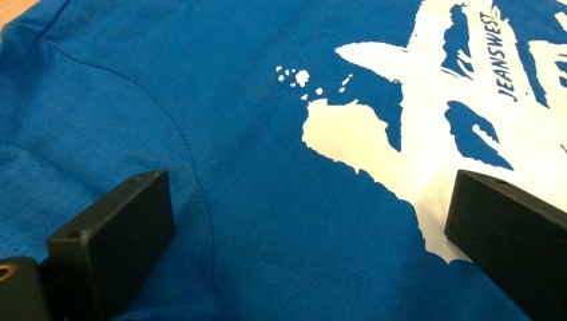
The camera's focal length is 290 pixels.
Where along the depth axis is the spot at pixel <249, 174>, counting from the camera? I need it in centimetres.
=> 10.4
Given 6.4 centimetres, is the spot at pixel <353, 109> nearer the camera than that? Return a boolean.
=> False
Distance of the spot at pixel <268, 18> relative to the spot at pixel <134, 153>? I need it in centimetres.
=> 9.2
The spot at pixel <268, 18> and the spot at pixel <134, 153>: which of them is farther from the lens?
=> spot at pixel <268, 18>
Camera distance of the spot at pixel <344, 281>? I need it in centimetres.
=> 8.7
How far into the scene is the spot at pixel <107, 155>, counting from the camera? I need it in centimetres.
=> 9.7
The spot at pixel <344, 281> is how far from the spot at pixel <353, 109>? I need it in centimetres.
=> 6.6
